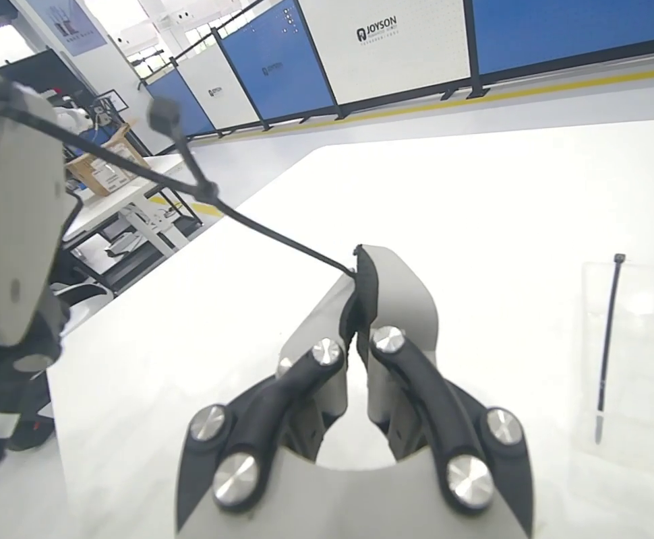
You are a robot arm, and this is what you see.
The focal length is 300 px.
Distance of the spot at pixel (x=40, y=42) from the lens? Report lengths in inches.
130.7 inches

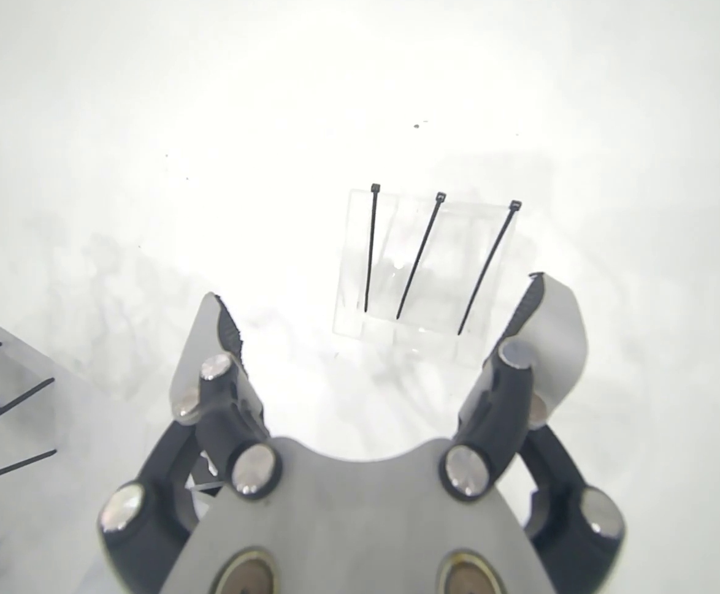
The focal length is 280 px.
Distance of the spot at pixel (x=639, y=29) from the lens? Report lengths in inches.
4.7 inches

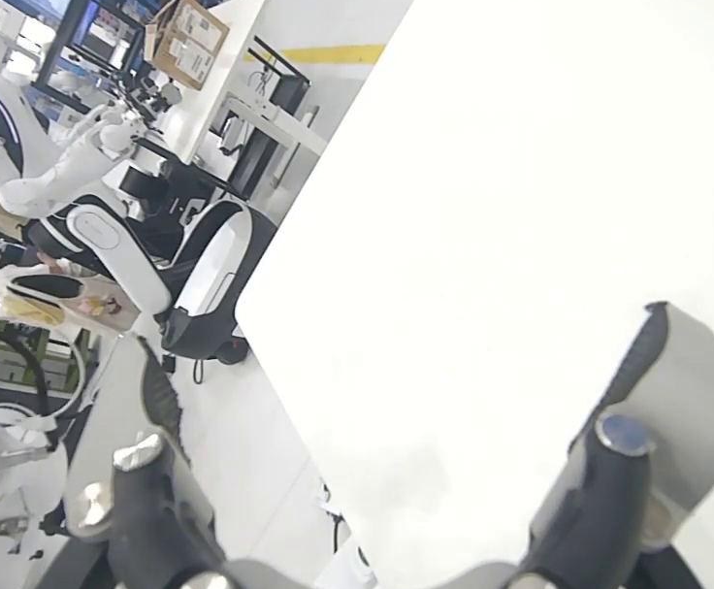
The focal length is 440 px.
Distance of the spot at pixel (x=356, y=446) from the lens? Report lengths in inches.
15.5 inches

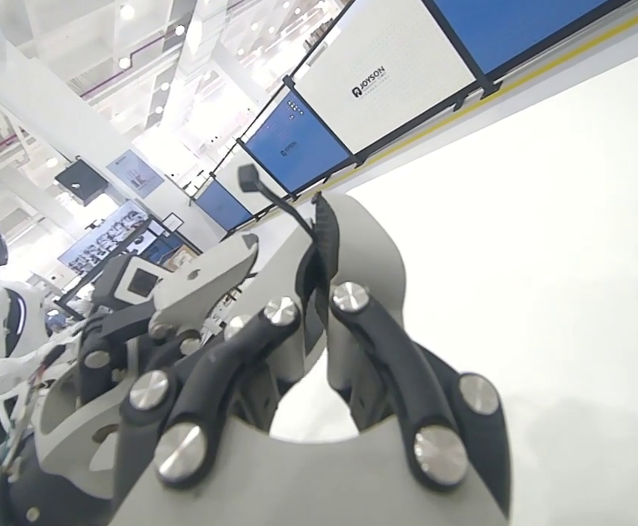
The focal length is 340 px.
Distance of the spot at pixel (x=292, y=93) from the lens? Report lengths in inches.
103.7 inches

